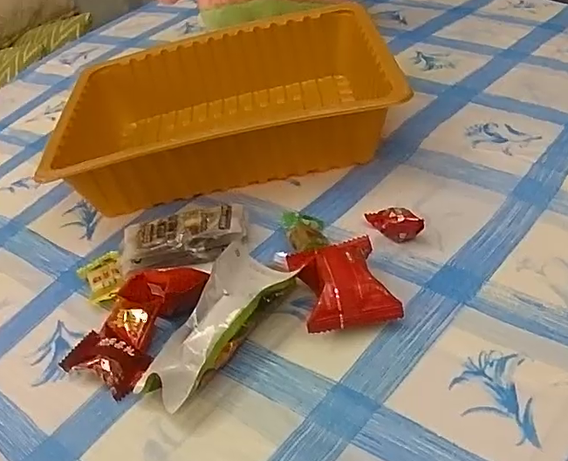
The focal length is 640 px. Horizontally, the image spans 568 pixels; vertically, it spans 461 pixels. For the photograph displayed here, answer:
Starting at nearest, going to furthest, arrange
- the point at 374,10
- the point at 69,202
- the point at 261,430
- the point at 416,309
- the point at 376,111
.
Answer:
the point at 261,430, the point at 416,309, the point at 376,111, the point at 69,202, the point at 374,10

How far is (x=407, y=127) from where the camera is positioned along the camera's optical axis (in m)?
0.533

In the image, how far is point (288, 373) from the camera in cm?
34.5

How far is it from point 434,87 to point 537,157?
0.488ft

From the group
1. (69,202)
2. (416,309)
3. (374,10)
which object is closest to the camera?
(416,309)

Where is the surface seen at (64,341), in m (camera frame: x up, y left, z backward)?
(-0.066, 0.143, -0.403)

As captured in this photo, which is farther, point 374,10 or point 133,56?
point 374,10

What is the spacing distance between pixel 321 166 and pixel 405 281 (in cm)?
14.2

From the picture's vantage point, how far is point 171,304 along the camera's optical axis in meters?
0.375

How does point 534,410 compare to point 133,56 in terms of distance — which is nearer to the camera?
point 534,410

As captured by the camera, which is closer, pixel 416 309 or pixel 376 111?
pixel 416 309

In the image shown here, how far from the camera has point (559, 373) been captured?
30.9 centimetres

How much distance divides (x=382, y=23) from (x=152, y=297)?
495mm

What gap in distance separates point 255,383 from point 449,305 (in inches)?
4.70

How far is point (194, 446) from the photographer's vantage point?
12.46 inches

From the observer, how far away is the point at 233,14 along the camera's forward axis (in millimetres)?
675

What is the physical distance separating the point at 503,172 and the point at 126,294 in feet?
0.910

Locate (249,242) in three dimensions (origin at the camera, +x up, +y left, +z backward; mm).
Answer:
(-8, 23, -446)

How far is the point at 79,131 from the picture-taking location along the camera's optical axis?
54.2cm

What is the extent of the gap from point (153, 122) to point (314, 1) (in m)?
0.210

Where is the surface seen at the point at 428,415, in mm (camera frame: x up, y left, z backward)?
(-89, -71, -305)

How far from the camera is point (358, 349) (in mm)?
349

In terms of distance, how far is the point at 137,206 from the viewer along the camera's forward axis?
1.655 ft
